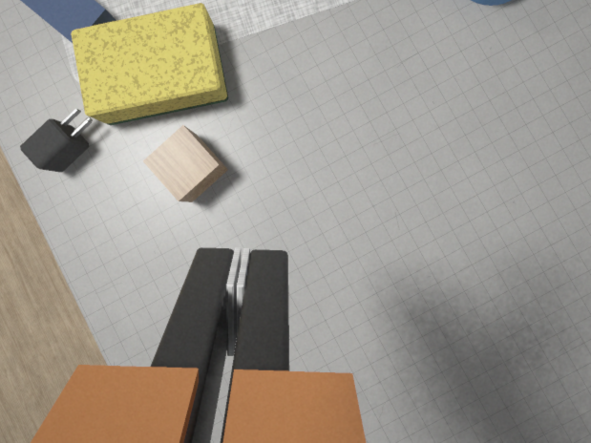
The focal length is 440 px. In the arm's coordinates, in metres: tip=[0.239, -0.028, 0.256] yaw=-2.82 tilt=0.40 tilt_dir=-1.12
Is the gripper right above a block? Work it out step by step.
Block: pixel (185, 165)
Where the gripper would land: (281, 234)
Gap right in the picture: about -0.071 m
Gap up in the picture: about 0.051 m
Picture right, in the arm's axes = (cos(yaw), sin(yaw)) = (cos(-2.82), sin(-2.82)) = (-0.949, -0.316)
Picture up, in the arm's axes = (-sin(yaw), cos(yaw)) = (0.316, -0.949)
Move = gap right * picture right + gap up * picture up = -0.071 * (-0.949, -0.316) + 0.051 * (0.316, -0.949) = (0.083, -0.026) m
New position = tip + move = (0.239, -0.028) + (0.083, -0.026) = (0.322, -0.054) m
Length of the move = sqrt(0.083^2 + (-0.026)^2) = 0.087 m
Lined up (within 0.02 m)? 0.087 >= 0.02, so no
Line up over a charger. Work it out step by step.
Charger: pixel (56, 143)
Where the gripper would land: (281, 234)
Gap right in the picture: about -0.174 m
Gap up in the picture: about 0.066 m
Picture right, in the arm's axes = (cos(yaw), sin(yaw)) = (cos(-2.82), sin(-2.82)) = (-0.949, -0.316)
Picture up, in the arm's axes = (-sin(yaw), cos(yaw)) = (0.316, -0.949)
Move = gap right * picture right + gap up * picture up = -0.174 * (-0.949, -0.316) + 0.066 * (0.316, -0.949) = (0.186, -0.008) m
New position = tip + move = (0.239, -0.028) + (0.186, -0.008) = (0.425, -0.036) m
Length of the move = sqrt(0.186^2 + (-0.008)^2) = 0.186 m
Lined up before the move (within 0.02 m)? 0.186 >= 0.02, so no
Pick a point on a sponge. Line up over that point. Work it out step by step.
Sponge: pixel (149, 65)
Where the gripper would land: (281, 234)
Gap right in the picture: about -0.103 m
Gap up in the picture: about 0.127 m
Picture right, in the arm's axes = (cos(yaw), sin(yaw)) = (cos(-2.82), sin(-2.82)) = (-0.949, -0.316)
Picture up, in the arm's axes = (-sin(yaw), cos(yaw)) = (0.316, -0.949)
Move = gap right * picture right + gap up * picture up = -0.103 * (-0.949, -0.316) + 0.127 * (0.316, -0.949) = (0.138, -0.088) m
New position = tip + move = (0.239, -0.028) + (0.138, -0.088) = (0.377, -0.116) m
Length of the move = sqrt(0.138^2 + (-0.088)^2) = 0.164 m
Lined up before the move (within 0.02 m)? 0.164 >= 0.02, so no
